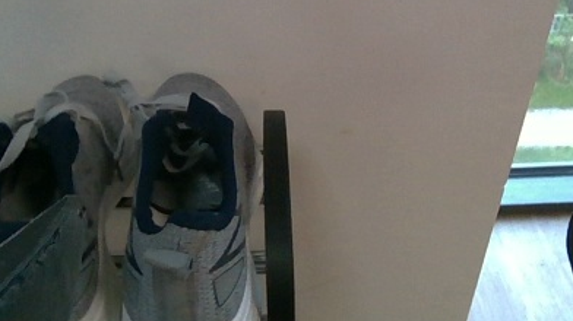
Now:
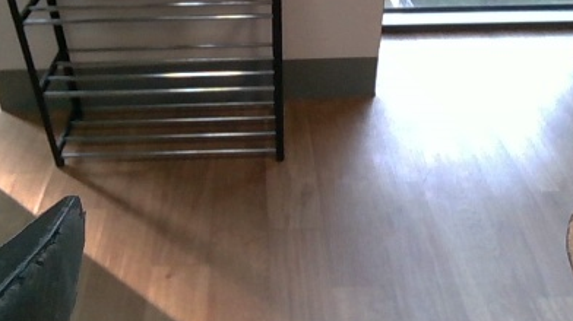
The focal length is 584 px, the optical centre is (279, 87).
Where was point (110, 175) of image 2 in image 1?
hidden
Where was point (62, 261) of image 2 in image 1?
on the gripper
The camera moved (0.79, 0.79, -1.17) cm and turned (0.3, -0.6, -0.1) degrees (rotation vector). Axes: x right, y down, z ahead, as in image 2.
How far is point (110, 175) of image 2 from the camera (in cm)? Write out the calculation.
Match in image 1: hidden, so can't triangulate
Depth ≈ 120.9 cm
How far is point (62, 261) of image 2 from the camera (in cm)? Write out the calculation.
Match in image 1: it moves with the camera, so can't triangulate
Depth ≈ 8.9 cm
